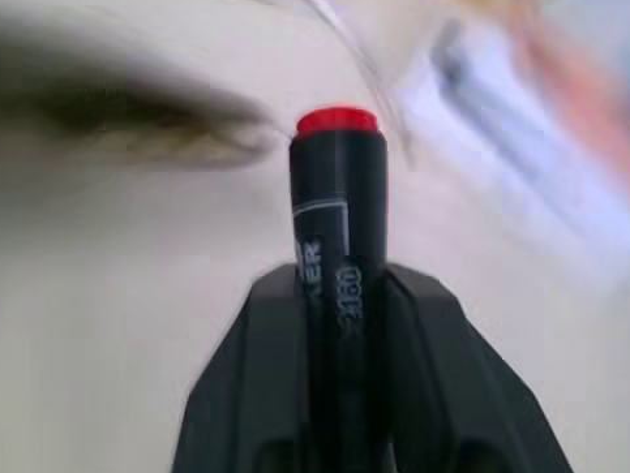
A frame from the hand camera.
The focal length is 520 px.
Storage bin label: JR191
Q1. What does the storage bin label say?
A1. The storage bin label says JR191.

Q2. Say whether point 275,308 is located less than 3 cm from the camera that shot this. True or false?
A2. false

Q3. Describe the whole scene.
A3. A black marker with a red end is held upright between two dark gripper fingers. Behind it is a pale surface, with a dark blurred shape on the left and white and reddish blurred shapes at the upper right.

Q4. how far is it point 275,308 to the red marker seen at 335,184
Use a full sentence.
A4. The segment joining point 275,308 and the red marker seen at 335,184 has a length of 2.5 cm.

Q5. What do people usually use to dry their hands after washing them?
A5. A towel

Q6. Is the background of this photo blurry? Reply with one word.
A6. Yes

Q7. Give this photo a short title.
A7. Marker held in a gripper

